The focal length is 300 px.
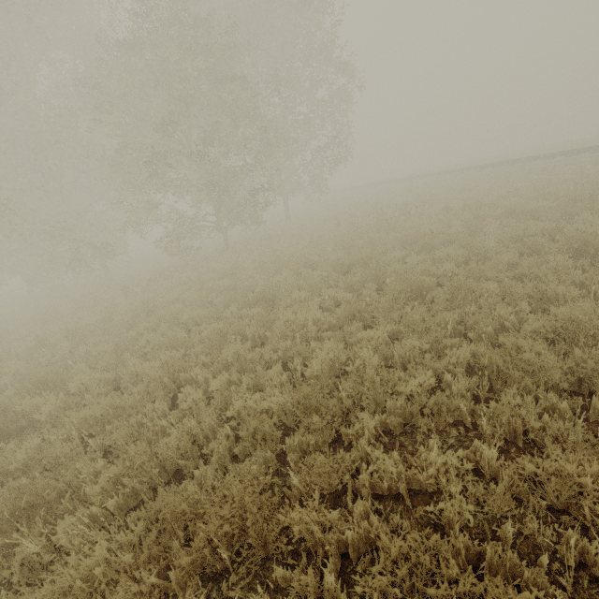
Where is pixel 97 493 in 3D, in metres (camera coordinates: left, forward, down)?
(2.63, 3.90, 2.53)

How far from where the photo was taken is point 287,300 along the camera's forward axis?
820 centimetres

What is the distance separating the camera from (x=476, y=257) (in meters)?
8.09

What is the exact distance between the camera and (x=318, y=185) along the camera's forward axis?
25.7 m

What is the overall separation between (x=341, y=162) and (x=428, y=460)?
2101cm

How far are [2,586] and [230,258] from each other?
1297 cm

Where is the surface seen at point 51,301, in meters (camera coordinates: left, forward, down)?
(13.51, 16.34, 0.13)

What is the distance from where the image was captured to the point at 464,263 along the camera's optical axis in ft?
26.9

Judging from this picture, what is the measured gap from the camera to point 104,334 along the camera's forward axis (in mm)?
9633

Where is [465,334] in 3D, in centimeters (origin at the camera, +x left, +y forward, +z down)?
(-306, 551, 65)

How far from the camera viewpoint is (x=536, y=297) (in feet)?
17.9

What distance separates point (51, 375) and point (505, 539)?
8.82 metres

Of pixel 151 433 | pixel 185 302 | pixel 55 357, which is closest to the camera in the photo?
pixel 151 433

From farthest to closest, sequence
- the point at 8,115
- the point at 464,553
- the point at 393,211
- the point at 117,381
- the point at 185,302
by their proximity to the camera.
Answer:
the point at 8,115 → the point at 393,211 → the point at 185,302 → the point at 117,381 → the point at 464,553

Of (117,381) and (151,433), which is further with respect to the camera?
(117,381)

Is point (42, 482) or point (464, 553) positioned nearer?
point (464, 553)

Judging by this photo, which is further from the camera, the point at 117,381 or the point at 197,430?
the point at 117,381

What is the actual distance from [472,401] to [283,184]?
22428mm

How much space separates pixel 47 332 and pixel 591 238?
1620 centimetres

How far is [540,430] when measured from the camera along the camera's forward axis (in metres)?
3.21

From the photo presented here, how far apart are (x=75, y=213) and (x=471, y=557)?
82.6 ft

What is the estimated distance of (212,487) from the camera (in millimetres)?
3816
